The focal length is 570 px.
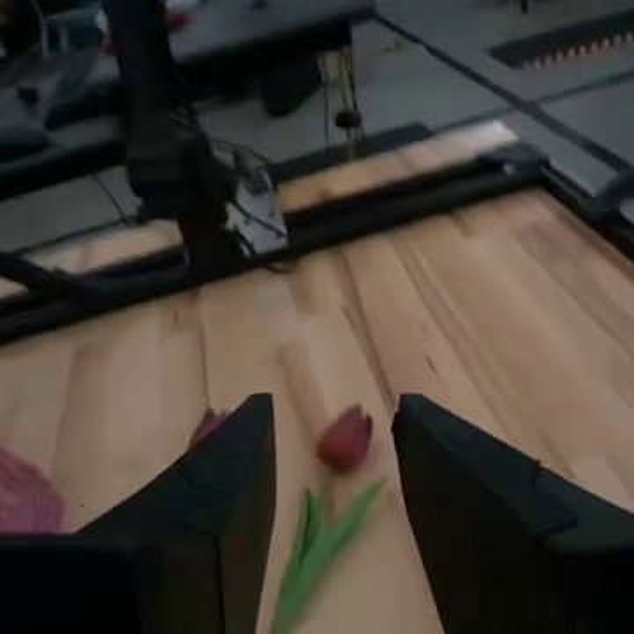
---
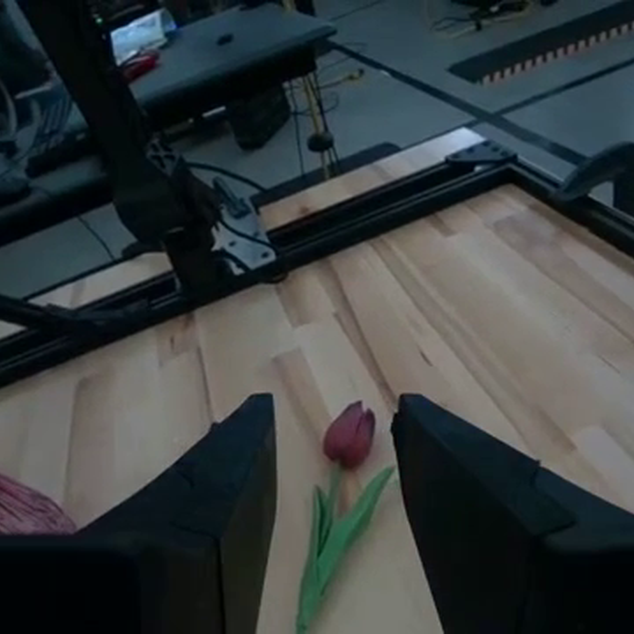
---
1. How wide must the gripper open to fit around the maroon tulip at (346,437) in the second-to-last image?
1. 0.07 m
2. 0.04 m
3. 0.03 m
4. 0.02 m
2
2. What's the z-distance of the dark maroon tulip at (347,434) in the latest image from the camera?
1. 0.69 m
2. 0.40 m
2
